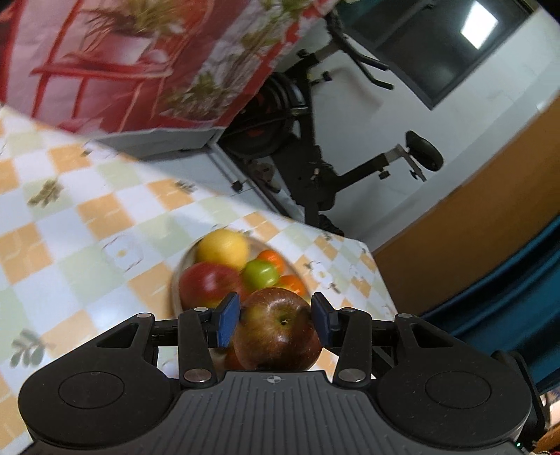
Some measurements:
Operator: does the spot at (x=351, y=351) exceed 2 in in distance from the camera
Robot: yep
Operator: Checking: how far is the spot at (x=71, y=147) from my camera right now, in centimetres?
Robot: 25.1
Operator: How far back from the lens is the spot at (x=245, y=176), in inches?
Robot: 52.5
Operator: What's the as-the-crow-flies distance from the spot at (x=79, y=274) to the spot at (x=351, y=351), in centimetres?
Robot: 23.2
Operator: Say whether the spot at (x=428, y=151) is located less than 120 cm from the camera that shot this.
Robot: yep
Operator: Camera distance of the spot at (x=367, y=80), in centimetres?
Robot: 114.8
